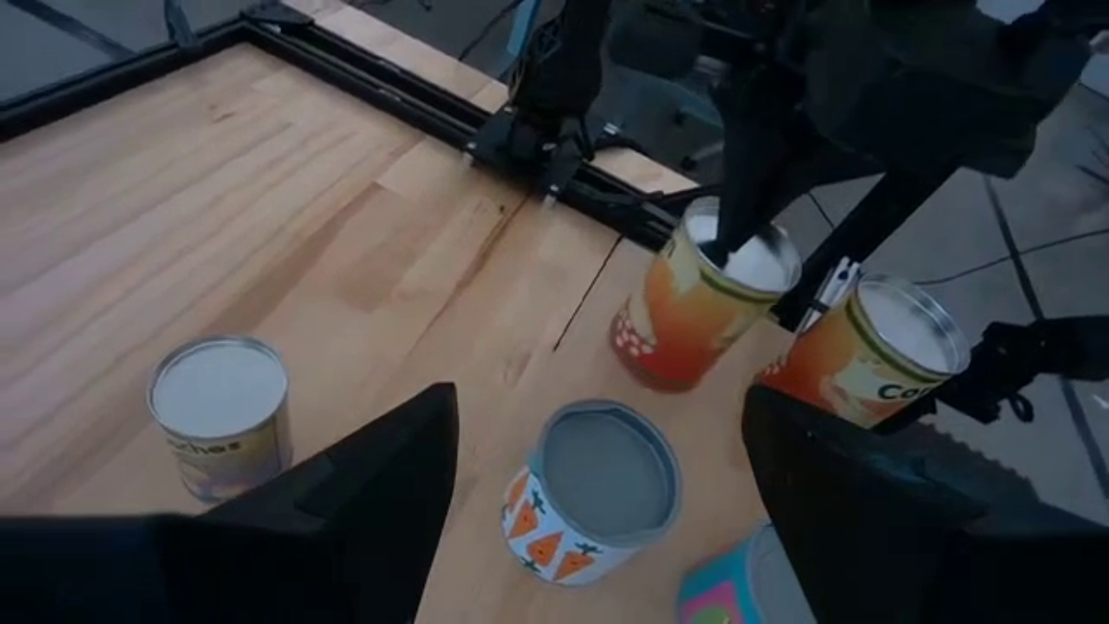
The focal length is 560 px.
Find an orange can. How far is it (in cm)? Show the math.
Position in the image: (702, 312)
Endpoints: (652, 263), (748, 328)
Apparent size = √((748 − 652)² + (328 − 263)²) = 116 px
Real size ≈ 6.7 cm
Depth = focal length × real size / apparent size = 560 × 6.7 / 116 = 32.3 cm
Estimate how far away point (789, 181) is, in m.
0.257
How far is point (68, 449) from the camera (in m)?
0.353
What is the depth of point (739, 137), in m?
0.246
